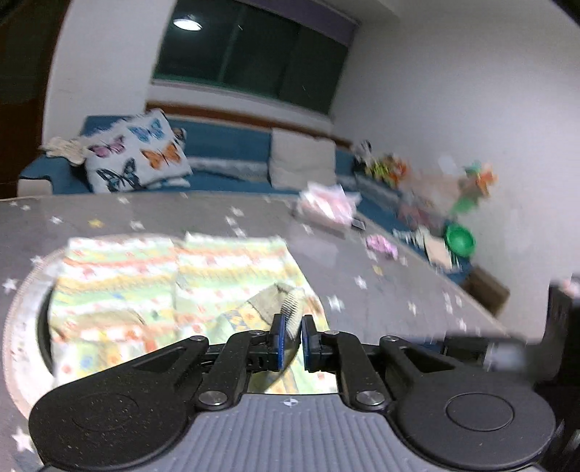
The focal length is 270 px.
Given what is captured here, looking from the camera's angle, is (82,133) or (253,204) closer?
(253,204)

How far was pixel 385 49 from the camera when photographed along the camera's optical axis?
2.078 meters

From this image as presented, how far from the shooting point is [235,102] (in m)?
2.147

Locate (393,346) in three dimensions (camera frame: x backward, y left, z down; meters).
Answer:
(-0.089, -0.037, 0.033)

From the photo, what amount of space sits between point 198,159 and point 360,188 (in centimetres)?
140.3

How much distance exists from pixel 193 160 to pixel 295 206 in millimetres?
1308

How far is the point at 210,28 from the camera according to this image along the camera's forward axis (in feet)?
5.743

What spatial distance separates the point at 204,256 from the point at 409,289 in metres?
0.349

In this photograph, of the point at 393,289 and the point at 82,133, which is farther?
the point at 82,133

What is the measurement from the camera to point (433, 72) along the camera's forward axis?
171.8 centimetres

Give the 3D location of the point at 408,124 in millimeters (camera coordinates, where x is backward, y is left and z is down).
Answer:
(-2038, -1037, -1157)

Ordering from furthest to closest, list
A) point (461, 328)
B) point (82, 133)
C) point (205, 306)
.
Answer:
point (82, 133), point (461, 328), point (205, 306)

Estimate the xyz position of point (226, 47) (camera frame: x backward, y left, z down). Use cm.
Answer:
(-194.3, 61.7, -196.2)

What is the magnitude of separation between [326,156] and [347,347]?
2.167 meters

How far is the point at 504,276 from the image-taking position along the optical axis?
1448mm

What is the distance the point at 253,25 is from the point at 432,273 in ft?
8.986

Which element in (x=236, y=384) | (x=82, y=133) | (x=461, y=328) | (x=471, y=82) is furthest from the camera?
(x=471, y=82)

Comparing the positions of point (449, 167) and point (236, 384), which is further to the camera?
point (449, 167)

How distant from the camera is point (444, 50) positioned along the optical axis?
1567 millimetres

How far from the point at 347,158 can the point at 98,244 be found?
7.619 ft

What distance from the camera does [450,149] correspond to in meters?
1.736

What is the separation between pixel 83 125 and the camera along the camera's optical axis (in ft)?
3.866

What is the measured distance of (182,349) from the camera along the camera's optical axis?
3.43 inches
